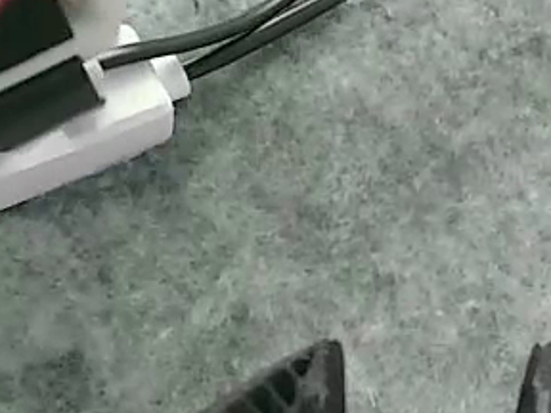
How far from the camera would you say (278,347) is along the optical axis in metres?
0.21

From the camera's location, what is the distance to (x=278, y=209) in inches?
8.92

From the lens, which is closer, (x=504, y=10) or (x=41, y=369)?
(x=41, y=369)

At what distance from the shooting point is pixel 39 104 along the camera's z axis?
148mm

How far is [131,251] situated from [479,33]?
0.387 ft

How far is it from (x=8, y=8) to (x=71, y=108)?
34 millimetres

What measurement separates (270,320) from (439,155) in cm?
6.6

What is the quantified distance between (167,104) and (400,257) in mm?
70

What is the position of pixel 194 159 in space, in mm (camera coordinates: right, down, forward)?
(-21, -12, 230)

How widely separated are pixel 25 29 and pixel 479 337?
137mm

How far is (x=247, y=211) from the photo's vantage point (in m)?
0.23

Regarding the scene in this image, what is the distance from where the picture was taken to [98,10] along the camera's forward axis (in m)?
0.13

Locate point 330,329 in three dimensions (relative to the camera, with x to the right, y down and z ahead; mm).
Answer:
(13, 31, 216)

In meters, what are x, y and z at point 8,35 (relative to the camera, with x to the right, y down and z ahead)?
(-0.036, -0.023, 0.126)

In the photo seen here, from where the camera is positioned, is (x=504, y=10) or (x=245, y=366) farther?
(x=504, y=10)

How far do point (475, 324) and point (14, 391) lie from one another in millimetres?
111

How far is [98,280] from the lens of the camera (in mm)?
217

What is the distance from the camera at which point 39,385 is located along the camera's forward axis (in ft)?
0.68

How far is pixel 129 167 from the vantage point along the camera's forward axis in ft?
0.75

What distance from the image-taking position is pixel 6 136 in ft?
0.50

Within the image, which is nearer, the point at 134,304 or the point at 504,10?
the point at 134,304
